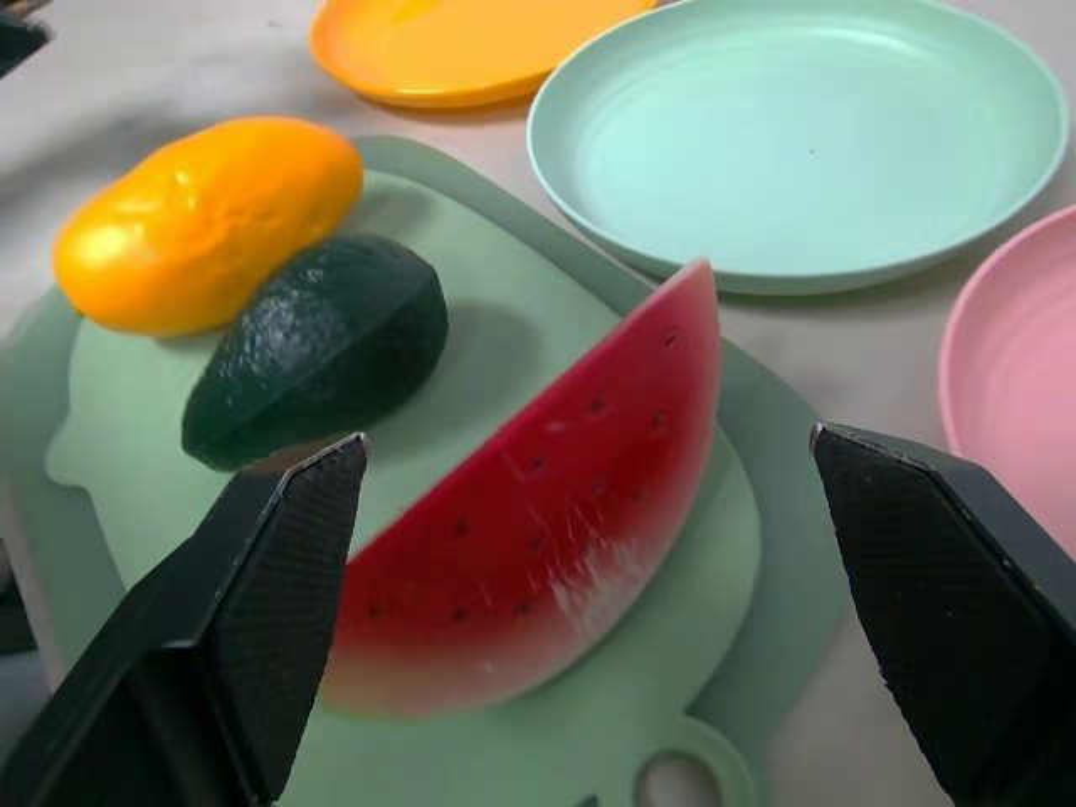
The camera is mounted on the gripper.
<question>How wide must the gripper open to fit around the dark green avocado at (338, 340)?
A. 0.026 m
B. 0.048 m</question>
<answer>B</answer>
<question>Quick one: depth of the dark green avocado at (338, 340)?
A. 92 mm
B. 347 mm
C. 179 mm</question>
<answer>C</answer>
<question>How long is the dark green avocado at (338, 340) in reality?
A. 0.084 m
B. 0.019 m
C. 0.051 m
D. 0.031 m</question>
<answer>A</answer>
